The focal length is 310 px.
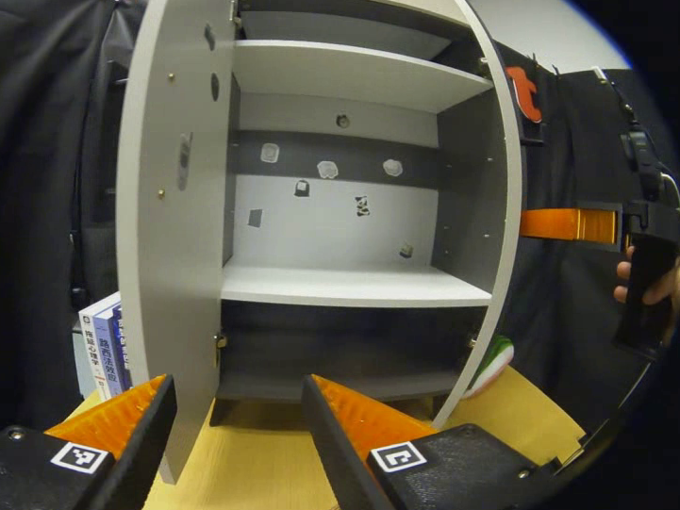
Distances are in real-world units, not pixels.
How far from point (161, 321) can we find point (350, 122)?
0.656 metres

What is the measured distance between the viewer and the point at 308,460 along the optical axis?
0.415m

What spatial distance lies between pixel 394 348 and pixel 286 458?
0.352m

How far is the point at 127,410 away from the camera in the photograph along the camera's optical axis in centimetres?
8.4

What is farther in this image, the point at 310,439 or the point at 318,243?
the point at 318,243

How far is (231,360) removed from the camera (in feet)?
1.653

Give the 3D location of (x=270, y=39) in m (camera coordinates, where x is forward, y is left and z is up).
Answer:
(0.556, 0.114, 0.606)

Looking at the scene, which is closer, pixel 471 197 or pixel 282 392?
pixel 282 392

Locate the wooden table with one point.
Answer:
(240, 490)

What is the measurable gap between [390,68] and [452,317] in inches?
22.02

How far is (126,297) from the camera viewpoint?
0.455 ft

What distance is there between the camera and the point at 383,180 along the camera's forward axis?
702 millimetres

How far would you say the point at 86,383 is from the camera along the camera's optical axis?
555mm

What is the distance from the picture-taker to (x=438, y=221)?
738mm

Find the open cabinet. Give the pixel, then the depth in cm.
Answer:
(354, 284), 51.5 cm

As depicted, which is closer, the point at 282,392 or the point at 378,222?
the point at 282,392

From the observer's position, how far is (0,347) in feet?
1.022

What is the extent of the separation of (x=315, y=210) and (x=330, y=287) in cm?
26.8

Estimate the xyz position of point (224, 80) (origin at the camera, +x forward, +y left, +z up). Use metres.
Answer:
(0.303, 0.126, 0.254)
